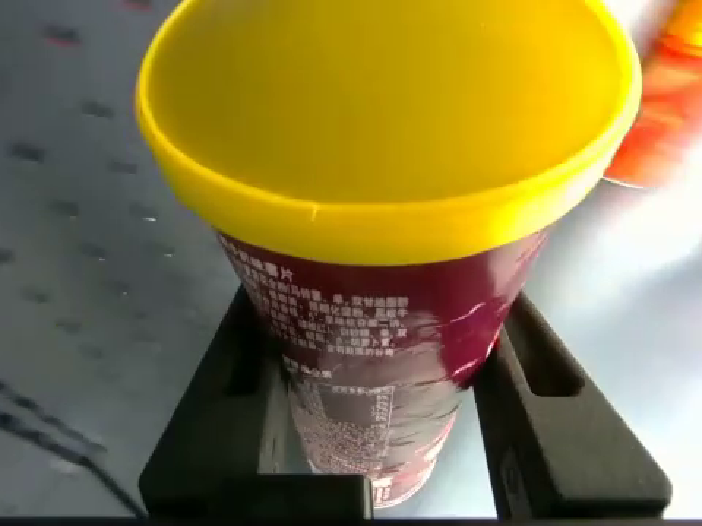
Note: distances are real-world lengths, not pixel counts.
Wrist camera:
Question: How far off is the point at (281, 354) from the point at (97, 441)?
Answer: I get 21.5 cm.

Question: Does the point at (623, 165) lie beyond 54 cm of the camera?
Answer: No.

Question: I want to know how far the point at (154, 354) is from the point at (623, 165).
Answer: It's about 34.1 cm.

